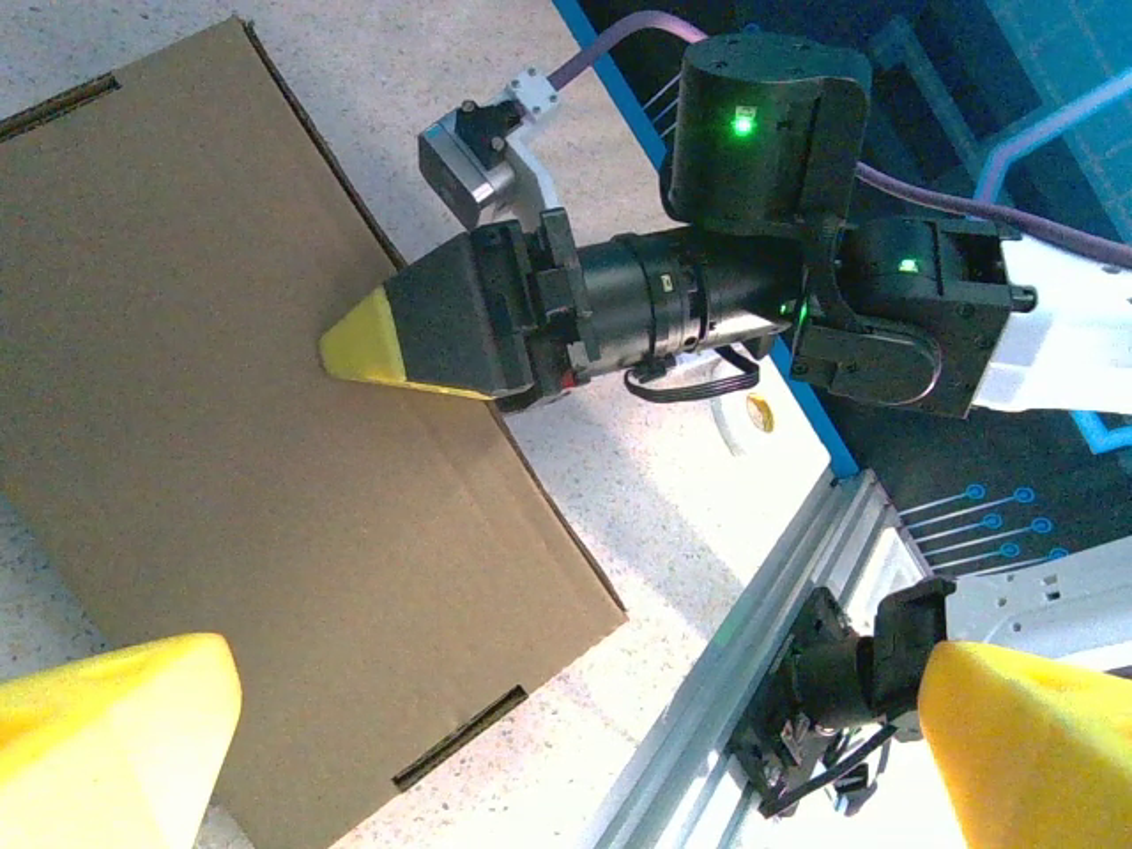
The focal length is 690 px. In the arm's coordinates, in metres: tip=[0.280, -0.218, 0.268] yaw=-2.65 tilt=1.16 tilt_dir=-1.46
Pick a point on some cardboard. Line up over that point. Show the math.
Cardboard: at (386, 570)
Spot straight below the gripper: (147, 773)
Gap right in the image ≈ 0.043 m
Gap up in the image ≈ 0.068 m
Image right, in the arm's axes = (cos(yaw), sin(yaw)) = (cos(-2.65), sin(-2.65)) = (-0.882, -0.472)
Image up, in the arm's axes = (-sin(yaw), cos(yaw)) = (0.472, -0.882)
Move = gap right · image right + gap up · image up = 0.043 · (-0.882, -0.472) + 0.068 · (0.472, -0.882) = (-0.006, -0.080) m
New position = tip + move = (0.280, -0.218) + (-0.006, -0.080) = (0.274, -0.298) m
Distance to move = √((-0.006)² + (-0.080)²) = 0.080 m
Lined up before moving (within 0.02 m)? 0.080 ≥ 0.02, so no
